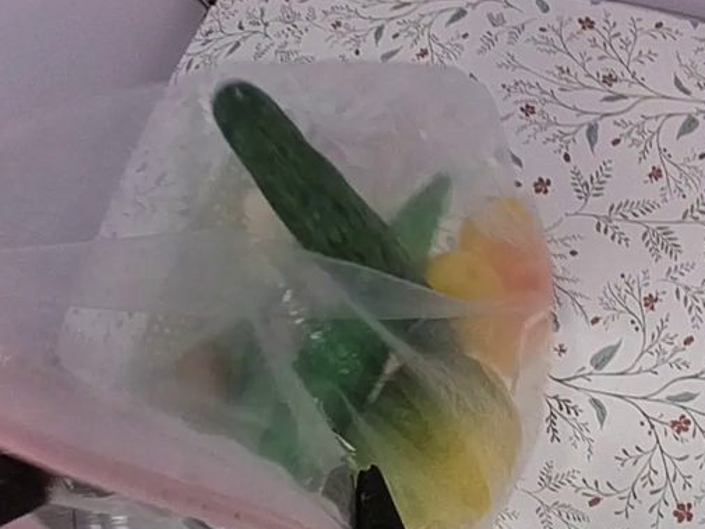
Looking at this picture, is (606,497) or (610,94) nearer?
(606,497)

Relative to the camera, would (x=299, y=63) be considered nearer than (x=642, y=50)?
No

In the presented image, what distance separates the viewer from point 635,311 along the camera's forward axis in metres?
0.346

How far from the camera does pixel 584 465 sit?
0.336 m

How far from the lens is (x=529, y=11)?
0.445 meters

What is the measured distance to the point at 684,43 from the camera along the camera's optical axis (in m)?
0.360

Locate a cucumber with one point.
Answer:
(305, 187)

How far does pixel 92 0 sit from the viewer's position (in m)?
0.594

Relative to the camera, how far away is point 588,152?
0.391 meters

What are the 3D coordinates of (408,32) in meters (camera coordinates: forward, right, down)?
(0.510, 0.066, -0.270)

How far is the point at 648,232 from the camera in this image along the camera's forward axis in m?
0.353

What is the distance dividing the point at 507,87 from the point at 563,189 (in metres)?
0.124

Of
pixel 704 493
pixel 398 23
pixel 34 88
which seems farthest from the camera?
pixel 34 88

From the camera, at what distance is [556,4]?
0.432m

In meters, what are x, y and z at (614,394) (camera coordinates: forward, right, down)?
(0.339, 0.213, 0.108)

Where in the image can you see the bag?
(318, 299)

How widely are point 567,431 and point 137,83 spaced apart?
801 millimetres

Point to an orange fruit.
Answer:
(504, 256)

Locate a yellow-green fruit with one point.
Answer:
(458, 445)

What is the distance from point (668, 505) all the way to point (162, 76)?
92.6cm

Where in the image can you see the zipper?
[109, 466]

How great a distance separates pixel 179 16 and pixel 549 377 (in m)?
0.811
